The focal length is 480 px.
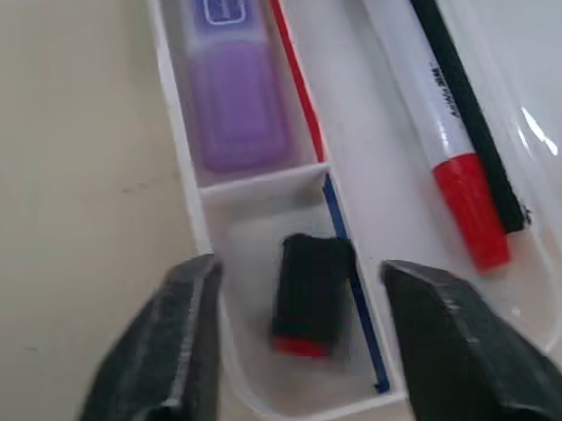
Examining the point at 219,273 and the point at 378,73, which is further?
the point at 378,73

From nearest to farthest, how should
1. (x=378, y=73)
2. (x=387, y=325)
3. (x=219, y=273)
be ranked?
1. (x=219, y=273)
2. (x=387, y=325)
3. (x=378, y=73)

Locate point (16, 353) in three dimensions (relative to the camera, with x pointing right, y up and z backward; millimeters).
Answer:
(-68, -37, -121)

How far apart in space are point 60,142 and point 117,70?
0.096ft

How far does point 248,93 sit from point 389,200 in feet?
0.17

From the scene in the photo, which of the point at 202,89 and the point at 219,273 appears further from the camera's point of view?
the point at 202,89

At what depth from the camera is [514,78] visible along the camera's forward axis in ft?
0.47

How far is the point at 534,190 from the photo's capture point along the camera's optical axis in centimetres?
13.7

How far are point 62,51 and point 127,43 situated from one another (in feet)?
0.07

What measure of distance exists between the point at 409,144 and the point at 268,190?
0.05m

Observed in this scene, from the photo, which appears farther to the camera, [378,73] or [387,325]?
[378,73]

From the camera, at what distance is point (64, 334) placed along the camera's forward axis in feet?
0.41

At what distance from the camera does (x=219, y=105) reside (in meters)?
0.14

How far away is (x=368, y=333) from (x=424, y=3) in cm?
10.2

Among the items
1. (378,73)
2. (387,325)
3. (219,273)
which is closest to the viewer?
(219,273)

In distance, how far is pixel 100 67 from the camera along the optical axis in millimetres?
151

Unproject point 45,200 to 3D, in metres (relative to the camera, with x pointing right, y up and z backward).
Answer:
(-0.067, 0.003, -0.135)

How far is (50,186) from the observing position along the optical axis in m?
0.14

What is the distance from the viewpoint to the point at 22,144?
14.0cm

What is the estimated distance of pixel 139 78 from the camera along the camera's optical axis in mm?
150

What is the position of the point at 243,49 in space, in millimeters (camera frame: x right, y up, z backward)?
(-11, 46, -139)

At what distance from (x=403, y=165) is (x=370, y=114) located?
0.063 ft

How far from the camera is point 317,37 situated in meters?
0.16
